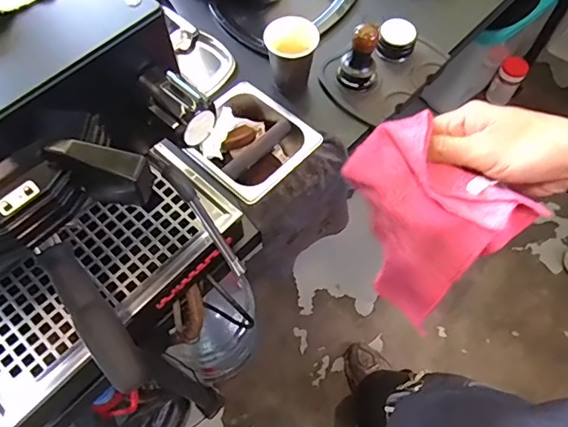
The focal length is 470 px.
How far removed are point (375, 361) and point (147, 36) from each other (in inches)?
50.31

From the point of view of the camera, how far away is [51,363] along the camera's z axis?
1.595 feet

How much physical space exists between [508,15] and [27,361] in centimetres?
156.1

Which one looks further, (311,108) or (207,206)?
(311,108)

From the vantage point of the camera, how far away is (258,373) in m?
1.37

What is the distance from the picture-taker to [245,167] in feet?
2.31

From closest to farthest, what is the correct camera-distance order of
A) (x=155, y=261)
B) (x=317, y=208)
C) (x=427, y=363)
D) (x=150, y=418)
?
(x=155, y=261) < (x=317, y=208) < (x=150, y=418) < (x=427, y=363)

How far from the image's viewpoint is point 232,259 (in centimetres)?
44.2

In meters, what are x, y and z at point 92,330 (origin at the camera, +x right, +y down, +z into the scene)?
(-0.153, 0.093, 0.375)

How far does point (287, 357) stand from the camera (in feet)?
4.61

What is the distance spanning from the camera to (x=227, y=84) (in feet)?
2.56

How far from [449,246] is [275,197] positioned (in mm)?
328

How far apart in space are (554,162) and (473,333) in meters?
1.33

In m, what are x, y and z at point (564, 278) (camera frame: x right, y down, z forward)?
(0.925, 0.215, 1.555)

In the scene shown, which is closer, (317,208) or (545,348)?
(317,208)

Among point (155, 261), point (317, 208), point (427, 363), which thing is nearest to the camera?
point (155, 261)

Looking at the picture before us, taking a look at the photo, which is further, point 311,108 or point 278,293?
point 278,293

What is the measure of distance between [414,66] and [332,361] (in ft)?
3.28

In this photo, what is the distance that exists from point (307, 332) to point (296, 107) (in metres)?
0.95

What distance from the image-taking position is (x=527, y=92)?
201.7 centimetres

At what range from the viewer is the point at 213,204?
0.56 meters

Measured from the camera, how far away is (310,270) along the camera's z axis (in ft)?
5.17

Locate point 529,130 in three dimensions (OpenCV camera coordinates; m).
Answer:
(0.182, -0.061, 0.349)
